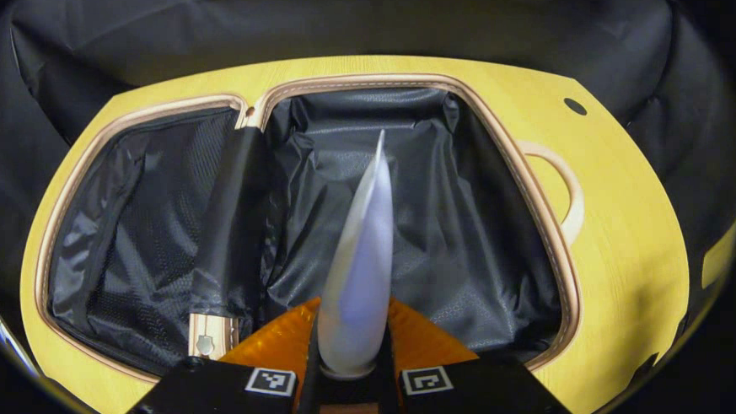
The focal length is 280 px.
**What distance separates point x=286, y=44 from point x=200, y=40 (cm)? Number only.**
16.0

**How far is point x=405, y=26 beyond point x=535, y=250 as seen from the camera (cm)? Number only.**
17.5

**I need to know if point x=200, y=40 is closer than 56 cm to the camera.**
Yep.

